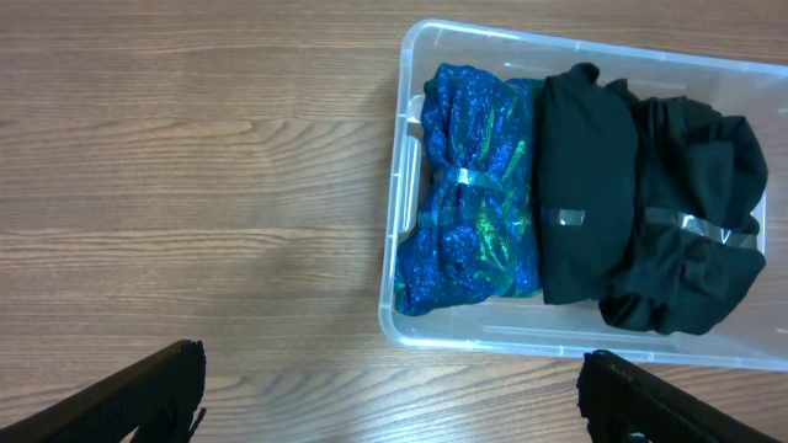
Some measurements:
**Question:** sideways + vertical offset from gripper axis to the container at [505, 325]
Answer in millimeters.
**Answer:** Move the gripper 124 mm right and 234 mm down.

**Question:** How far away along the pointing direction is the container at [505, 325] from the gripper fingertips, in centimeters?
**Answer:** Looks like 28.8 cm.

